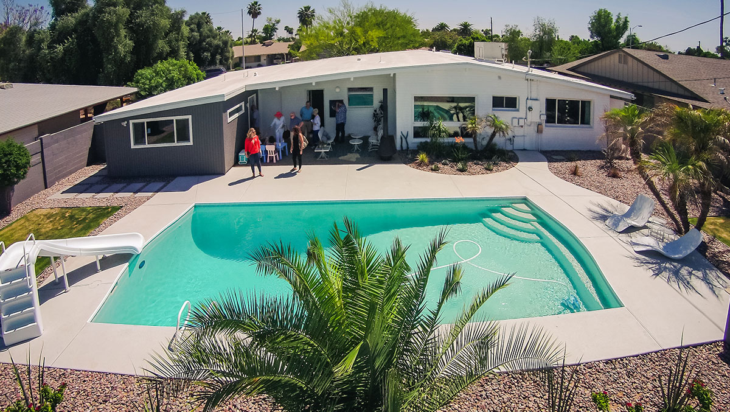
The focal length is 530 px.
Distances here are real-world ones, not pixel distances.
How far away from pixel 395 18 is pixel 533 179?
43.1 meters

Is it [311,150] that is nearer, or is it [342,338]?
[342,338]

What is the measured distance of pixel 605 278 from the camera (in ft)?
32.3

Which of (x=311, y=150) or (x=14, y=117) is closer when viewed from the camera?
(x=14, y=117)

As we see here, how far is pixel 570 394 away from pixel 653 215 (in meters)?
9.27

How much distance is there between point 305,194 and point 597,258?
8.01 metres

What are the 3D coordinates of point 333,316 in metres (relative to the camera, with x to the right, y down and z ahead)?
(-0.30, 1.04, 5.03)

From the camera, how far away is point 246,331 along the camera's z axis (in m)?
5.10

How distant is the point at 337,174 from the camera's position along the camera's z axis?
17.2 meters

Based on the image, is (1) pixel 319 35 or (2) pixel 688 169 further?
(1) pixel 319 35

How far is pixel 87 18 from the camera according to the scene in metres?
35.2

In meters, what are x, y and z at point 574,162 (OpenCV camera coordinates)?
(7.06, -1.48, 17.97)

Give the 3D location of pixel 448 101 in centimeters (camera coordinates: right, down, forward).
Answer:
(301, -377, 1933)

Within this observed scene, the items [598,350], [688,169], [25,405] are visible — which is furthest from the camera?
[688,169]

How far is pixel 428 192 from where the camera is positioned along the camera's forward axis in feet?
50.4

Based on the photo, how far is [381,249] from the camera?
12156 millimetres

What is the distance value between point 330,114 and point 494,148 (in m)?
6.69

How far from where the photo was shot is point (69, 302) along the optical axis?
9359 mm

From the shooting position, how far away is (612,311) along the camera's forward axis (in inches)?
342

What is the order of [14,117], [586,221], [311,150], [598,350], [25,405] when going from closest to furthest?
1. [25,405]
2. [598,350]
3. [586,221]
4. [14,117]
5. [311,150]

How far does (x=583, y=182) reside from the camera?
52.0ft

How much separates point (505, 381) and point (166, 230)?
9.34m

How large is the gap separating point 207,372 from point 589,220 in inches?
412
